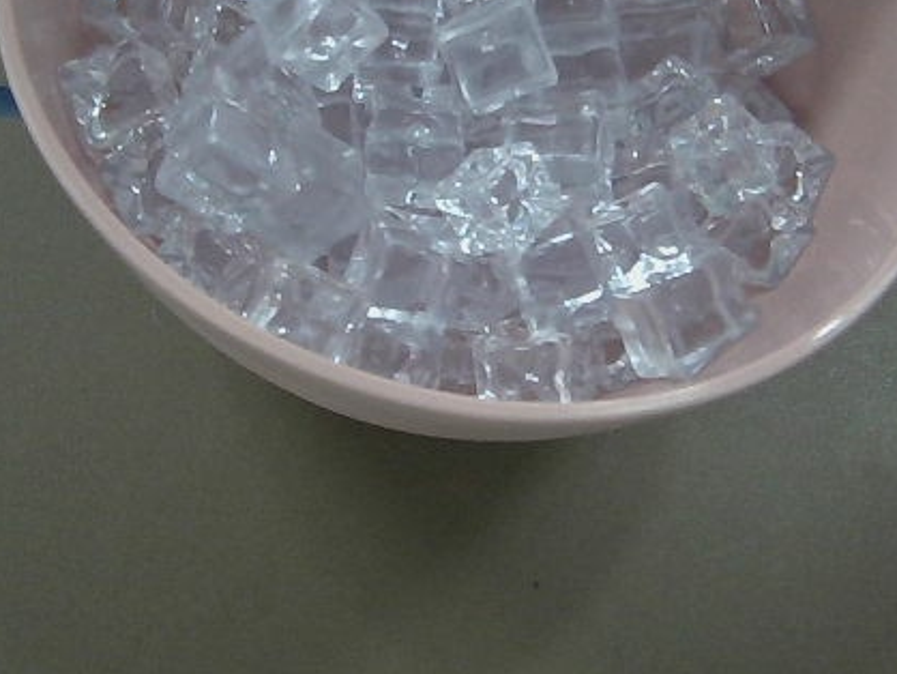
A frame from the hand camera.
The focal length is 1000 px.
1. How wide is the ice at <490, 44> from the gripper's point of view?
2 centimetres
